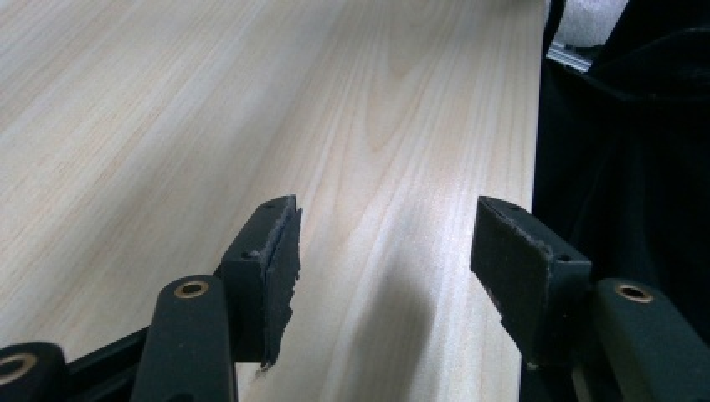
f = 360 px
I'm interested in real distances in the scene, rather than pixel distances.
Between point <385, 218> and point <580, 79>, how far is it?
It comes to 24.7 centimeters.
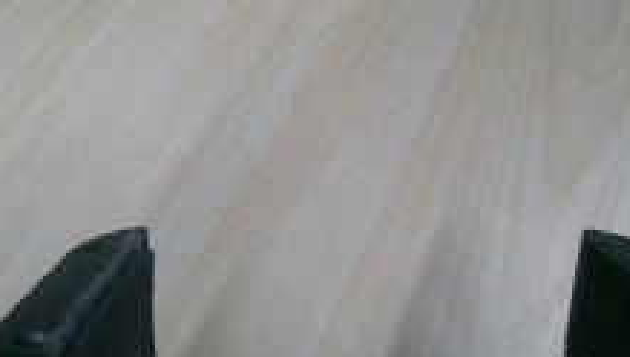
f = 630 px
Between point <303, 269> and point <220, 59>, how far is it?
It comes to 5.9 centimeters.
